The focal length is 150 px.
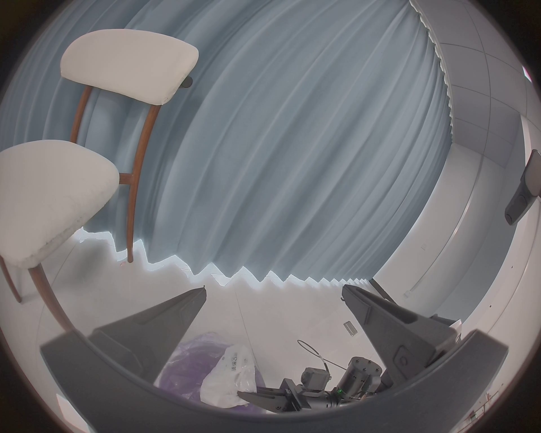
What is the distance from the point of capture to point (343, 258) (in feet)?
3.64

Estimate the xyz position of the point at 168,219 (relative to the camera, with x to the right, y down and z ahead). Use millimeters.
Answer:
(-384, 12, 478)

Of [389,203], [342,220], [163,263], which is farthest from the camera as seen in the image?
[389,203]

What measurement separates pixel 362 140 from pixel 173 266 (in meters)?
1.08

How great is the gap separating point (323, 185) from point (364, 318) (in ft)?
2.10

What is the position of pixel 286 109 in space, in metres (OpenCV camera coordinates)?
(0.051, -0.344, 0.404)

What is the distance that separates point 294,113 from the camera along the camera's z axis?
0.50m

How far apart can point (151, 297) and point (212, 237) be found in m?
0.35

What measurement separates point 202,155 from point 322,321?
112.0cm

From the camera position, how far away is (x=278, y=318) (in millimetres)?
674

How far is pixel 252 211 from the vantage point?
61.1 cm

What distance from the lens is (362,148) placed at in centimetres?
65.9

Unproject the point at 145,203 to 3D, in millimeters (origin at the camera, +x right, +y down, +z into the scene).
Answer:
(-471, -49, 441)

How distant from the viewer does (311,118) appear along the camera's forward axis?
0.48m

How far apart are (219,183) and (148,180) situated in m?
0.26

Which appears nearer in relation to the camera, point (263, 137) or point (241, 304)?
point (263, 137)

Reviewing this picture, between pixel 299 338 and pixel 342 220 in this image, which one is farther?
pixel 342 220

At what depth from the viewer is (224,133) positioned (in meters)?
0.46

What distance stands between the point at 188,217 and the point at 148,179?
0.719 ft

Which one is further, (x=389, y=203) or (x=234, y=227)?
(x=389, y=203)

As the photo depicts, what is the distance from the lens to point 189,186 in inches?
18.91

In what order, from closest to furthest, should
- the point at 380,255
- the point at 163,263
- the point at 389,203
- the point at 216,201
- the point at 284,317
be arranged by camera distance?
the point at 216,201 < the point at 163,263 < the point at 284,317 < the point at 389,203 < the point at 380,255

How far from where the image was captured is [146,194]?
0.42 metres
